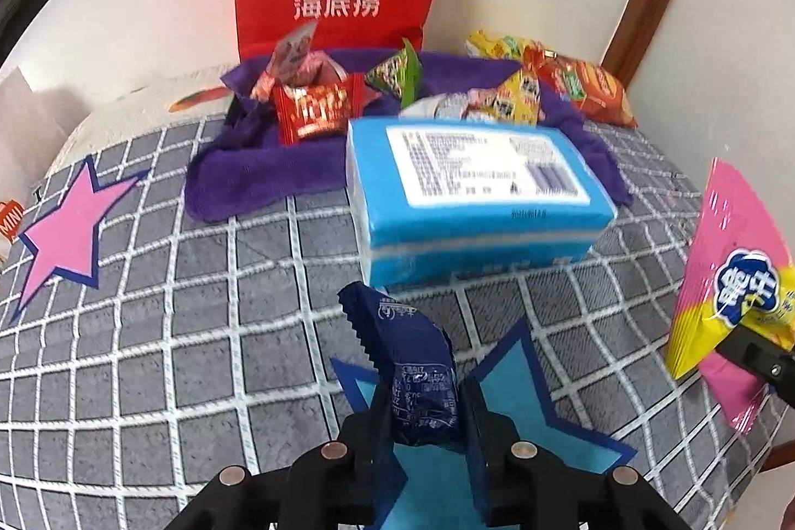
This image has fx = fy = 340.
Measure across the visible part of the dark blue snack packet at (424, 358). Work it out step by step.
Physical size ≈ 2.5 cm
Endpoints: (380, 376), (451, 348)
Size in pixels = √((451 - 380)² + (376 - 348)²) = 76 px
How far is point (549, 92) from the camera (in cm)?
31.6
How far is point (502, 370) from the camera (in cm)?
17.7
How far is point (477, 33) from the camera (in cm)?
39.0
